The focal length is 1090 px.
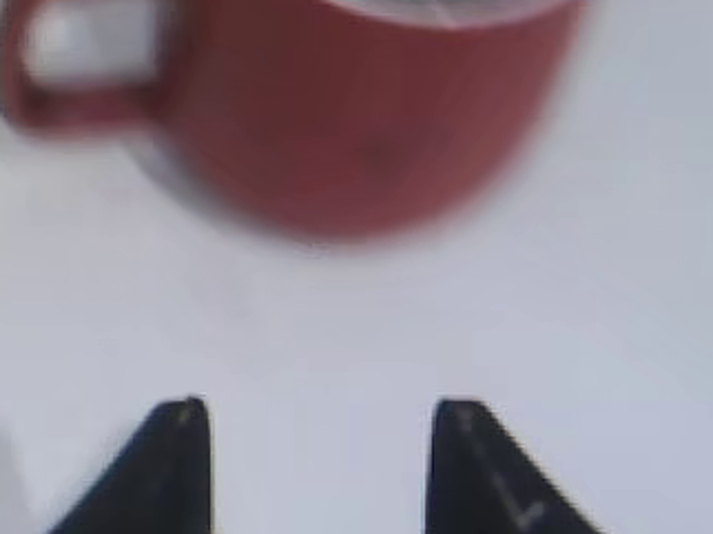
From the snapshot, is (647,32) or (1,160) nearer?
(1,160)

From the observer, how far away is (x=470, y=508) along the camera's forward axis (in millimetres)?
98

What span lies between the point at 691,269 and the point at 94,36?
5.96 inches

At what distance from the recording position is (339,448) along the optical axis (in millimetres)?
222

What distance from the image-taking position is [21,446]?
0.696 feet

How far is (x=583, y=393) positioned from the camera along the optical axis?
0.24 m

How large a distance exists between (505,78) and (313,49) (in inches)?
1.39

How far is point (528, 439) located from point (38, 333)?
10.3 centimetres

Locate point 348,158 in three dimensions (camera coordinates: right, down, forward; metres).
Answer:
(-0.001, -0.020, 0.202)

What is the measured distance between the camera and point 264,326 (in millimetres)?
232

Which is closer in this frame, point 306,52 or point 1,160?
point 306,52

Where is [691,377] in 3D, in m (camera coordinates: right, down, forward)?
(0.072, 0.023, 0.243)

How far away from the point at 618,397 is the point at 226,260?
89 mm

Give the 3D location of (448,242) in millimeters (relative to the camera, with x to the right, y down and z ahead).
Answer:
(21, -6, 249)

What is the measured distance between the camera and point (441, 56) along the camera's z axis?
17.9cm

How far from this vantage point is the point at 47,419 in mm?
215

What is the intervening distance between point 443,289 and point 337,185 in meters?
0.04

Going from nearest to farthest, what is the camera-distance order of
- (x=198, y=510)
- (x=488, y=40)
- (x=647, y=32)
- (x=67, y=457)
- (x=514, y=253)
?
(x=198, y=510), (x=488, y=40), (x=67, y=457), (x=514, y=253), (x=647, y=32)

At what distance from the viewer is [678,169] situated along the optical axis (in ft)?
0.88

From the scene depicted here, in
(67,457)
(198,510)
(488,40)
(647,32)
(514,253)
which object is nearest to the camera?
(198,510)

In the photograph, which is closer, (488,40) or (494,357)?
(488,40)

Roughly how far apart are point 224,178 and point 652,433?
104 mm

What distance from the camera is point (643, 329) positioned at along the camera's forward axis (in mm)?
247
